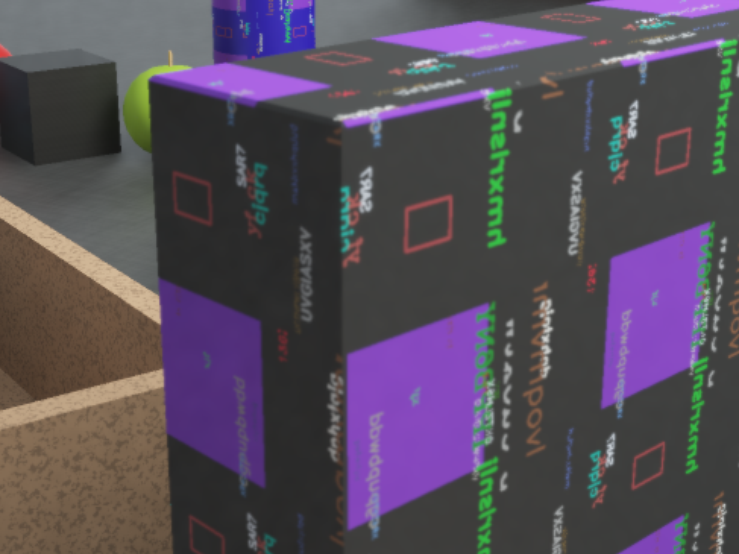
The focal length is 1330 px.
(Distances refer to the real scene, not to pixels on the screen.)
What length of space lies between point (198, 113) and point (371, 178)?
1.46 inches

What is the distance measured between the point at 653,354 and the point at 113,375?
240 millimetres

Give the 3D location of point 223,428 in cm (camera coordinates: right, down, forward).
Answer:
(-2.7, 2.8, 24.3)

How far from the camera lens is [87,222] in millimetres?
775

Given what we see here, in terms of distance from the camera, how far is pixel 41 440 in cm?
36.1

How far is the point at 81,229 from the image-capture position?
2.498 ft

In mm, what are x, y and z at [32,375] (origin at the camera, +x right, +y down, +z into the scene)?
(-136, 40, 536)

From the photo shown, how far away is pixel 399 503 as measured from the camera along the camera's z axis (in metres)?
0.232

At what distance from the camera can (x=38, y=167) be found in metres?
0.890

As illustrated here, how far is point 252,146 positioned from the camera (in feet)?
0.711

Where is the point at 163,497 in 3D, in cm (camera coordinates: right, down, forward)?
(-6.0, 6.4, 39.0)

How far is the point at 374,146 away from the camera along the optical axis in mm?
206

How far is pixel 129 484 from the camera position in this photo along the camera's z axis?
38.2cm

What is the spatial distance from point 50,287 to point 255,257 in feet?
0.964

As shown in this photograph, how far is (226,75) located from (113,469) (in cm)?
17.6

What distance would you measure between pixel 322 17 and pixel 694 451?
1.251 m

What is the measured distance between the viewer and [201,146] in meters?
0.227
